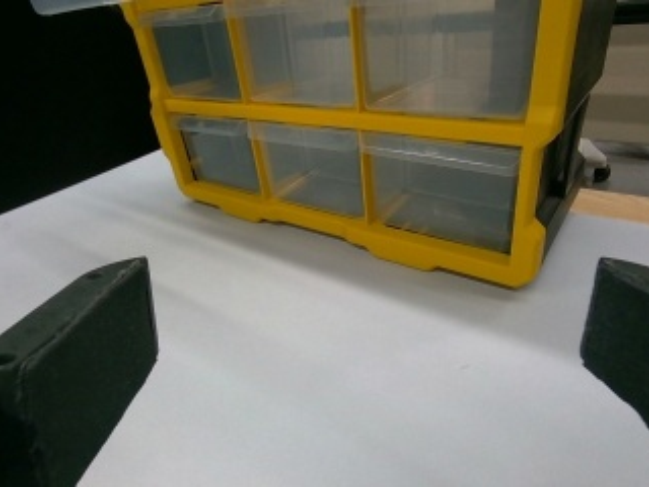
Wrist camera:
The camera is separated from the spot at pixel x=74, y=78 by 1070 mm.
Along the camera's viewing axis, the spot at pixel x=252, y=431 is 240 mm out.
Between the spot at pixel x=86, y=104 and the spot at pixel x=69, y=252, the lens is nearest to the spot at pixel x=69, y=252.
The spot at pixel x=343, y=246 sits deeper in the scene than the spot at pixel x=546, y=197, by 67 mm.
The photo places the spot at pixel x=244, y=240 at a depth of 424 mm.
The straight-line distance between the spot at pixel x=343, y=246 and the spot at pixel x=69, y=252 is 281 mm.
